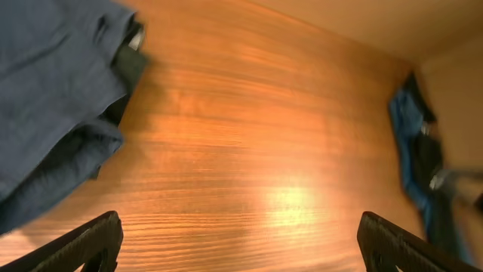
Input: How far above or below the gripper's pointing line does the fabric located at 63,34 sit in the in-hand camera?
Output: Up by 55mm
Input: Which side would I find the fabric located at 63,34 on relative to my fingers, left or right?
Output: Left
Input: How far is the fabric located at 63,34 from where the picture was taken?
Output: 283mm
